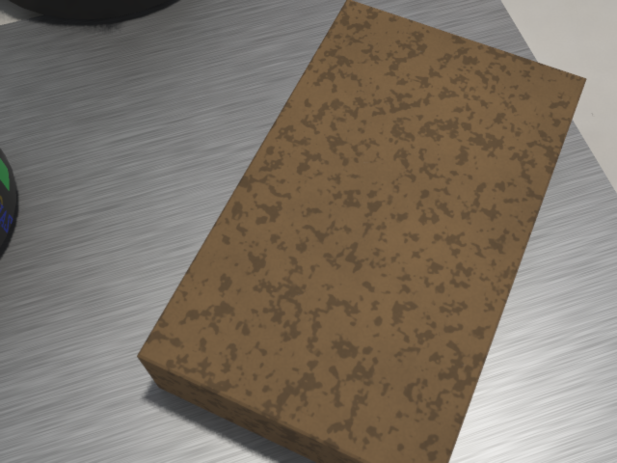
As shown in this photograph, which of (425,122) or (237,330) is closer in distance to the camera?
(237,330)

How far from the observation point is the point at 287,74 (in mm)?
312

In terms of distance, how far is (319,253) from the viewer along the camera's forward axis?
0.761 ft

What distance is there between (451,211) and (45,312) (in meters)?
0.15

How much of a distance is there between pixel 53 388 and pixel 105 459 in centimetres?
3.2

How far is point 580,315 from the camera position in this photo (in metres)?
0.26

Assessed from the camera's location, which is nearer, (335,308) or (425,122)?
(335,308)

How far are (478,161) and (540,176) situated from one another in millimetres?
21

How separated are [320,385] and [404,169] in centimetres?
8.0

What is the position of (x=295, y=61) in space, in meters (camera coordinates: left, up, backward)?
(0.006, 0.074, -0.316)

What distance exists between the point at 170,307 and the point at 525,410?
124mm

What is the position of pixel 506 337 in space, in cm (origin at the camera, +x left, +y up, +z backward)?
(-7.1, -3.8, -25.7)

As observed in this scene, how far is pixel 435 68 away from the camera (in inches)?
10.48

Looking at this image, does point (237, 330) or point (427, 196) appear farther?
point (427, 196)

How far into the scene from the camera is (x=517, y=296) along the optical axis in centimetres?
26.4

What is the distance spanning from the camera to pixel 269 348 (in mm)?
217

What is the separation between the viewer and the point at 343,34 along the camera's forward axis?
27.4cm

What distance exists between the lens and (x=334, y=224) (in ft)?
0.78

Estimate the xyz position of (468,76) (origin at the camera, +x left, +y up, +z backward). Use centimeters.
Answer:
(-5.9, 5.7, -26.5)

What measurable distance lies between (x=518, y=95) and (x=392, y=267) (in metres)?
0.08

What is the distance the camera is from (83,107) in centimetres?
30.5
